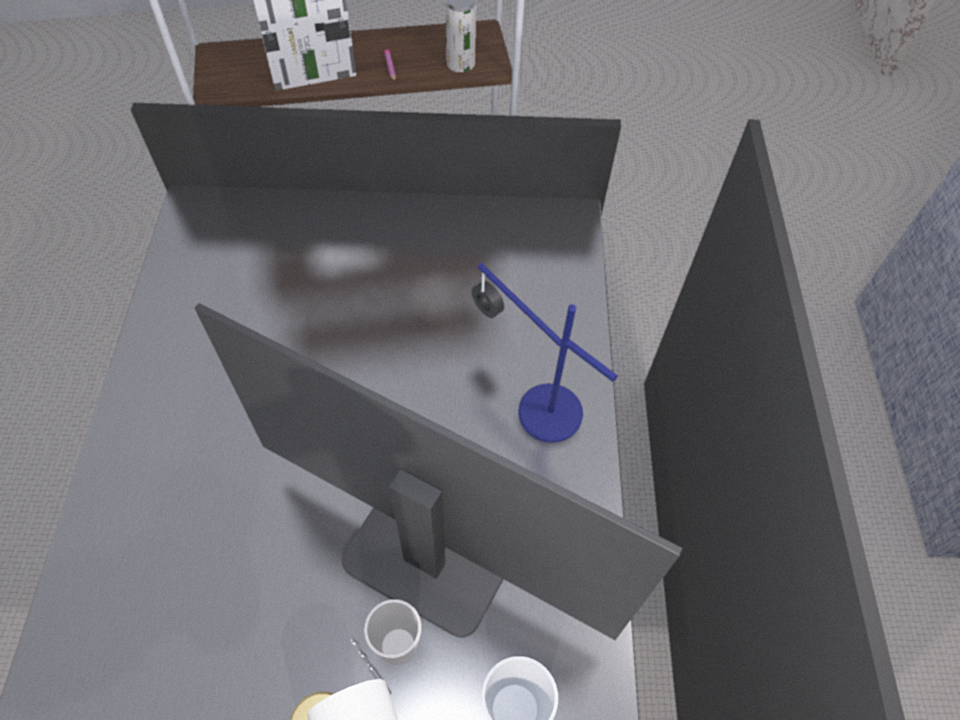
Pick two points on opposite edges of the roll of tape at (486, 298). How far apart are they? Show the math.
Actual size ≈ 5.5 cm
Endpoints: (477, 284), (497, 314)
Size in pixels = sqrt((497 - 477)^2 + (314 - 284)^2) = 36 px
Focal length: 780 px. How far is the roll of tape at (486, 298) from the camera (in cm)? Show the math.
Distance from the camera = focal length * actual size / size in pixels = 780 * 5.5 / 36 = 119.2 cm
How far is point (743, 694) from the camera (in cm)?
129.2
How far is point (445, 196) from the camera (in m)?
1.507
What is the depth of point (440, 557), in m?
1.055
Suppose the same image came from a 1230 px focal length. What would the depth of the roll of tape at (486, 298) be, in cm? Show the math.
Distance from the camera = focal length * actual size / size in pixels = 1230 * 5.5 / 36 = 187.9 cm
